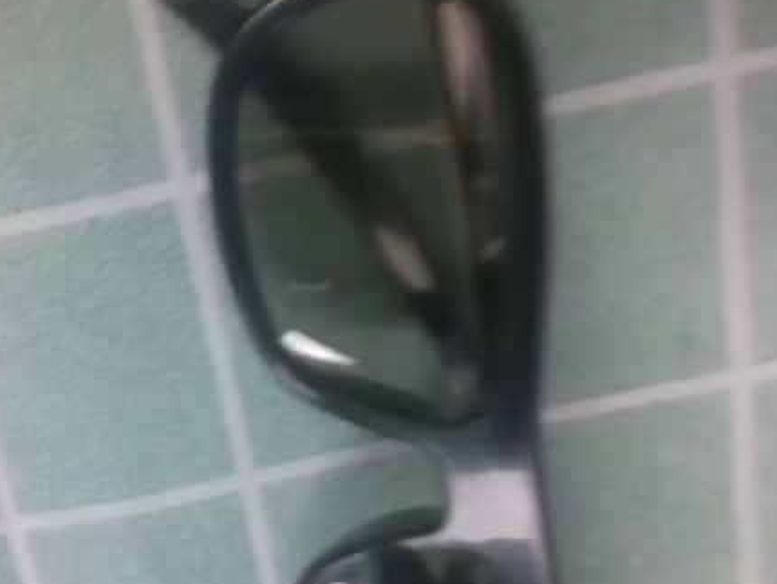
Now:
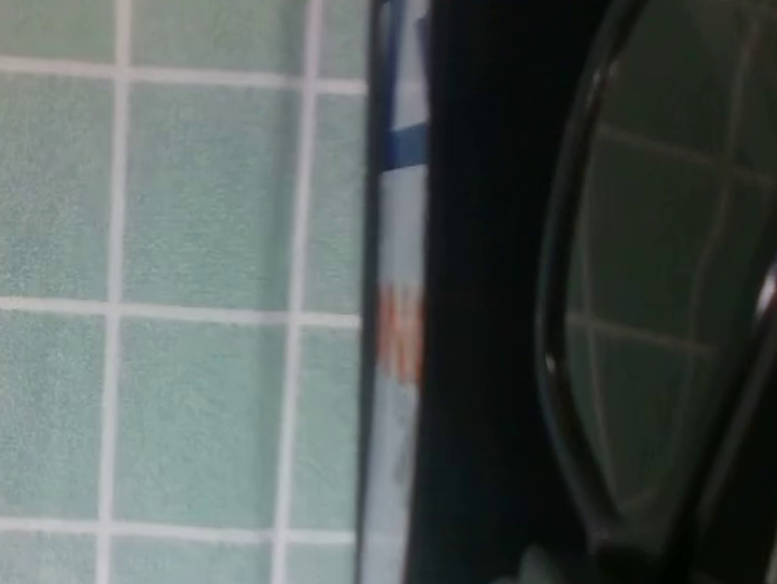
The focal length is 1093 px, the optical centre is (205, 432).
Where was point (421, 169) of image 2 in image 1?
out of view
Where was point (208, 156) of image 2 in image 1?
out of view
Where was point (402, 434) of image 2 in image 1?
out of view
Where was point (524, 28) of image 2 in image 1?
out of view
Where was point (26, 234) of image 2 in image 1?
out of view
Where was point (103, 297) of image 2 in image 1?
out of view
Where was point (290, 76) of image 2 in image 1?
out of view
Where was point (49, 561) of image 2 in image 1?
out of view
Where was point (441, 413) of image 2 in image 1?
out of view
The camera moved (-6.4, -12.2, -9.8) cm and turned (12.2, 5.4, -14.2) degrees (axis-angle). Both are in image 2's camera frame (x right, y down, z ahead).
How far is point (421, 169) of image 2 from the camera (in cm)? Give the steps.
Match in image 1: out of view, so can't triangulate
Depth by eye ≈ 20.2 cm
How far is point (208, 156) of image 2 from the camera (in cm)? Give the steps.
Match in image 1: out of view, so can't triangulate
Depth by eye ≈ 22.8 cm
